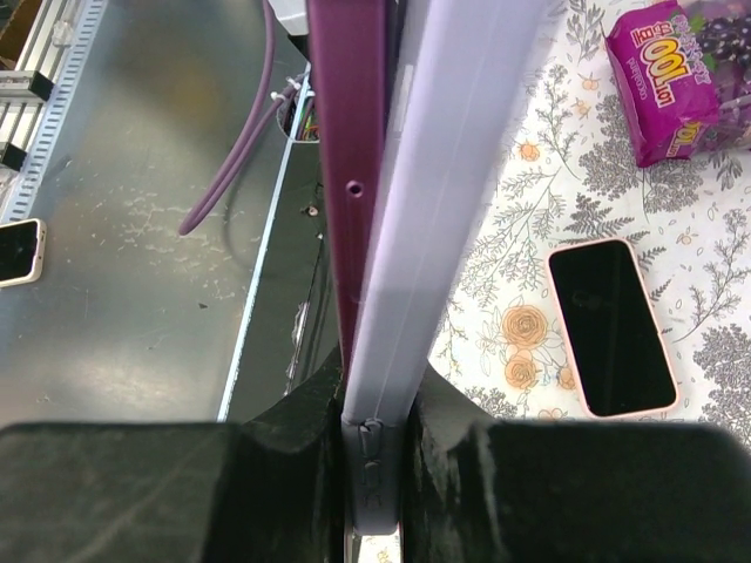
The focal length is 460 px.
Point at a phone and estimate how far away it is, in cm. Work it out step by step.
Location: (618, 363)
Opposite edges: (566, 343), (654, 316)
Apparent size = √((654 − 566)² + (343 − 316)²) = 92 px
Actual size ≈ 7.6 cm
Distance from the camera = focal length × actual size ÷ apparent size = 460 × 7.6 ÷ 92 = 38.0 cm
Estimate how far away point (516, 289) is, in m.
0.423
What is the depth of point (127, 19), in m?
0.629
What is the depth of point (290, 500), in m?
0.051
